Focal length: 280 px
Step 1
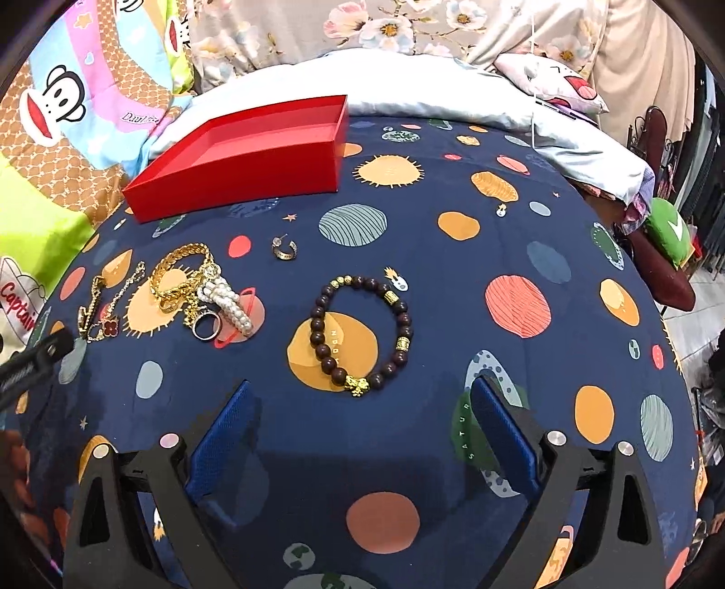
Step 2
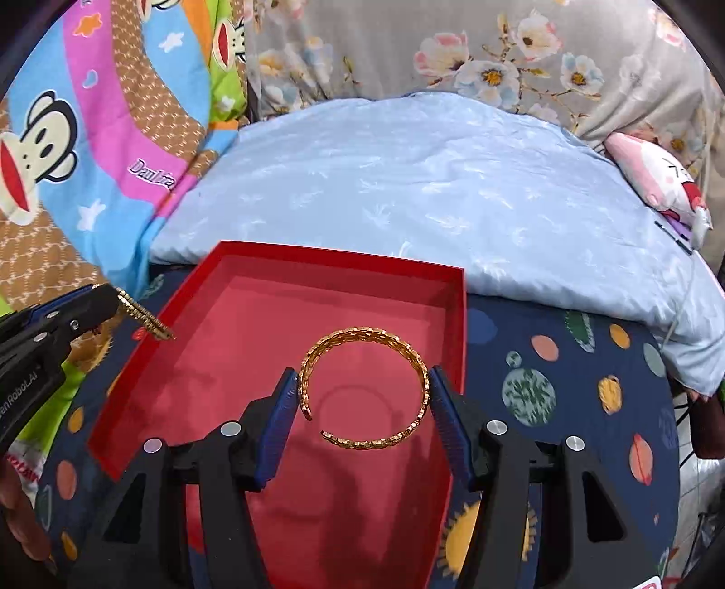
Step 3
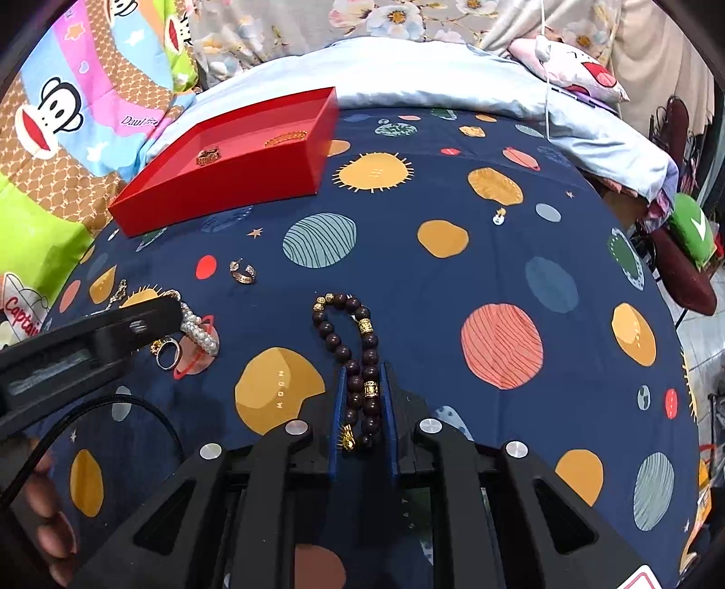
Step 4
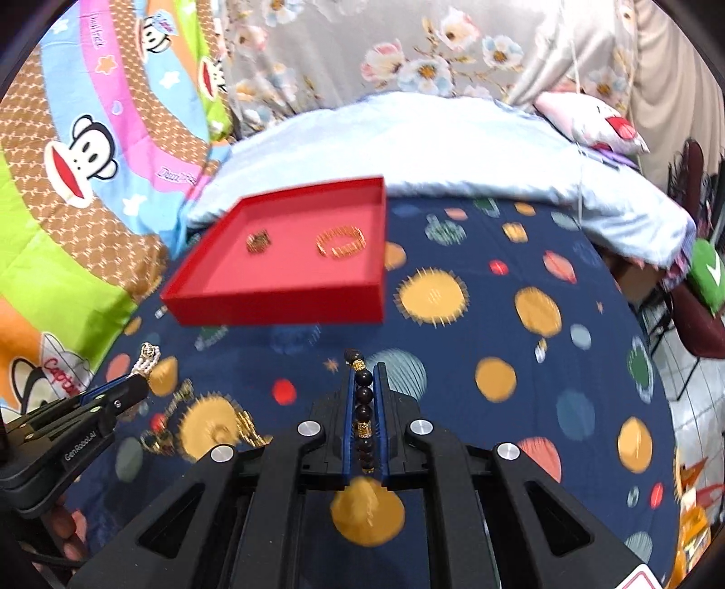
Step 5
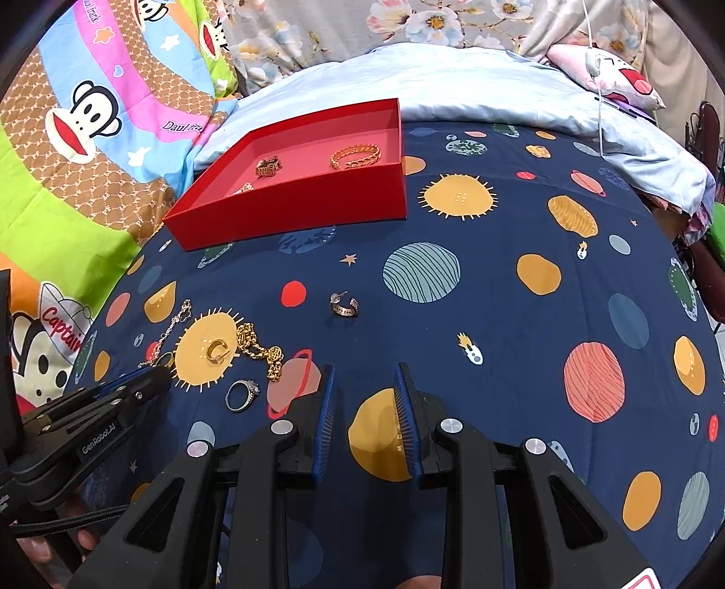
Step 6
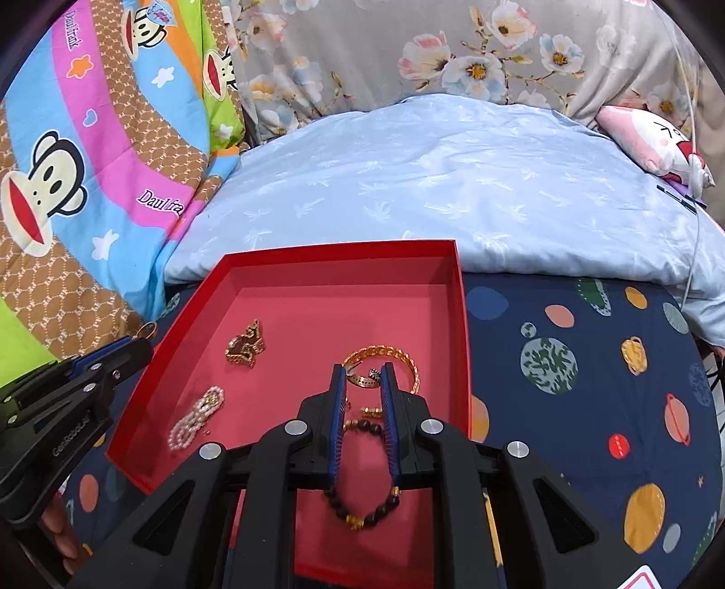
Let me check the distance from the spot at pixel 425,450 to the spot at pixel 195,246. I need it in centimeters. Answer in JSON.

{"answer_cm": 39.6}

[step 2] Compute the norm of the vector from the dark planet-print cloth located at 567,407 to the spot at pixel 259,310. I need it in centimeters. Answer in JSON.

{"answer_cm": 29.6}

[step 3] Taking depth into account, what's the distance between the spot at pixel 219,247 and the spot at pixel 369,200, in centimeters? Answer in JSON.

{"answer_cm": 12.3}

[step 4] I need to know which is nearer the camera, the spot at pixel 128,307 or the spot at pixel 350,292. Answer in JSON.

{"answer": "spot at pixel 350,292"}

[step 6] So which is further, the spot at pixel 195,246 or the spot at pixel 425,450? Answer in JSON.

{"answer": "spot at pixel 195,246"}

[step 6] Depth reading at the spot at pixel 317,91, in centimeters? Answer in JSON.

{"answer_cm": 77.7}

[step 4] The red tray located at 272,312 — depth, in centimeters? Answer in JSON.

{"answer_cm": 25.2}

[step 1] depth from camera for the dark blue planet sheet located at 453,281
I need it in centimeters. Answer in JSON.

{"answer_cm": 17.1}

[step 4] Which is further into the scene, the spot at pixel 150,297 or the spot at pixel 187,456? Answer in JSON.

{"answer": "spot at pixel 150,297"}

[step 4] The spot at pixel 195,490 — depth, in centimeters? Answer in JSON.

{"answer_cm": 4.6}

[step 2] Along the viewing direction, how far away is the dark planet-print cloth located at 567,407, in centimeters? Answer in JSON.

{"answer_cm": 17.9}

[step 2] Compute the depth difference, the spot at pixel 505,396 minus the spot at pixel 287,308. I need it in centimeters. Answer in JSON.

{"answer_cm": -6.7}

